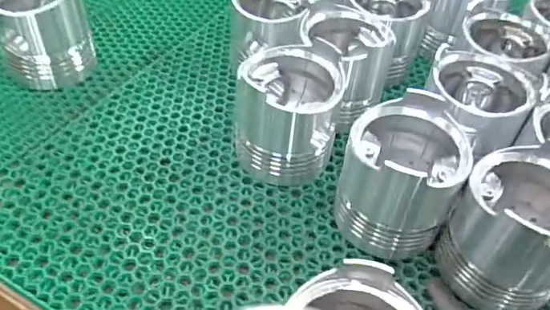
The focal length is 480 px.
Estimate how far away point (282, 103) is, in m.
0.370
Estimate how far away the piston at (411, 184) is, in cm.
36.5
